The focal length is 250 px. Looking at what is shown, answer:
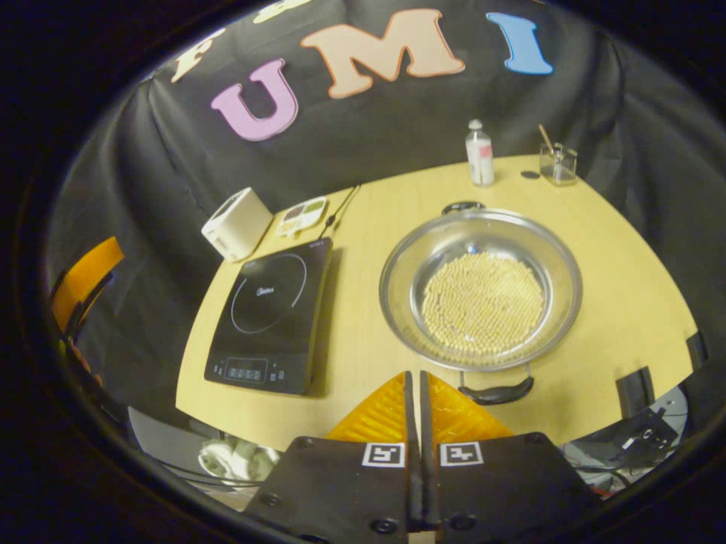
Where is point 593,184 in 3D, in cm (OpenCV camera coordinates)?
(82.3, -39.1, 53.6)

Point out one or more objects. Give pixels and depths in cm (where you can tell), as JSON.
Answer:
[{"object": "round steel pot", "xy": [480, 289], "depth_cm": 33.7}, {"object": "yellow wooden bench", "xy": [622, 317]}]

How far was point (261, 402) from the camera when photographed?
14.02 inches

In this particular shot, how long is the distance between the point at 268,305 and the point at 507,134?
79.9cm

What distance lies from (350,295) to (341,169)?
0.486 metres

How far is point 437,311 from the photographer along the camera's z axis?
1.123 ft

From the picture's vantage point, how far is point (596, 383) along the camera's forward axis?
16.6 centimetres

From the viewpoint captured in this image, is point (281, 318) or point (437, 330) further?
point (281, 318)

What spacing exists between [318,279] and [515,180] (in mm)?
556

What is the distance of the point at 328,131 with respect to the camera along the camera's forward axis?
1.936ft

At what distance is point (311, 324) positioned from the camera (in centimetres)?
36.4

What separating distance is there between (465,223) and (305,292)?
30.3 cm

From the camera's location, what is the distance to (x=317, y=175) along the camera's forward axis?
0.723 m

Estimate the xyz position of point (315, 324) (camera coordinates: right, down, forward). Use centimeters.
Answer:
(-7.6, 9.2, 36.9)

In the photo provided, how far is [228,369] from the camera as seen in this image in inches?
14.75

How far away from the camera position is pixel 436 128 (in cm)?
54.8

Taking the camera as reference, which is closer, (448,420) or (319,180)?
(448,420)

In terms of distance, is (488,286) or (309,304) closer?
(488,286)
